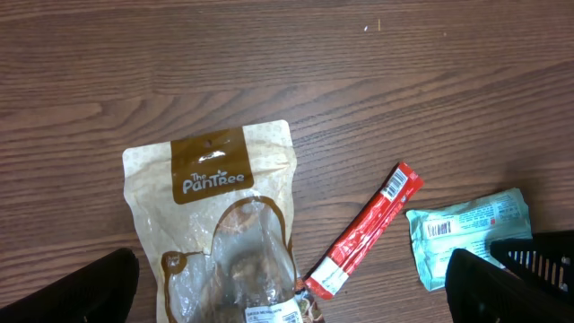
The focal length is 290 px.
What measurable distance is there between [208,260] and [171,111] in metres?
0.144

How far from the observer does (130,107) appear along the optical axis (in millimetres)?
274

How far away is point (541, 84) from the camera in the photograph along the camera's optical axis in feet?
1.136

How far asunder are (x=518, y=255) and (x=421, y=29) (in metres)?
0.253

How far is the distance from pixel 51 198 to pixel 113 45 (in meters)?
0.152

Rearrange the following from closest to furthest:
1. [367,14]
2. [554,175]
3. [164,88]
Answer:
1. [164,88]
2. [367,14]
3. [554,175]

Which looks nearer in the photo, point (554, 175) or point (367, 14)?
point (367, 14)

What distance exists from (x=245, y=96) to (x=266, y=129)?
0.132ft

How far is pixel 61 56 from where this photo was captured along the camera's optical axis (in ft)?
0.882

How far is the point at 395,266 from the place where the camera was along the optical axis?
0.990 ft

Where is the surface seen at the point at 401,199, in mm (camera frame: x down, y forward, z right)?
(38, 297, 115)

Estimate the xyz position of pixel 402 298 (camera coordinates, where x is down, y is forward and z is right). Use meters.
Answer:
(0.141, 0.301, 0.118)

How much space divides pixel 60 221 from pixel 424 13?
0.428m

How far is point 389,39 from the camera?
1.051 feet

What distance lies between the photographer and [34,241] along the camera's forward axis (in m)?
0.253

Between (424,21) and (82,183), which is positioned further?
(424,21)

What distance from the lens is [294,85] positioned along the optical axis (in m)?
0.300

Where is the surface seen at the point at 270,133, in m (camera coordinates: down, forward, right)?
(-0.029, 0.286, -0.018)

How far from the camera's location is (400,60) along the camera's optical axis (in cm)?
32.0

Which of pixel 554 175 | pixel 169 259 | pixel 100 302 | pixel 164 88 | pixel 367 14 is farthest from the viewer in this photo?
pixel 554 175

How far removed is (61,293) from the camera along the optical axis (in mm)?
63

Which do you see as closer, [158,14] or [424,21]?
[158,14]
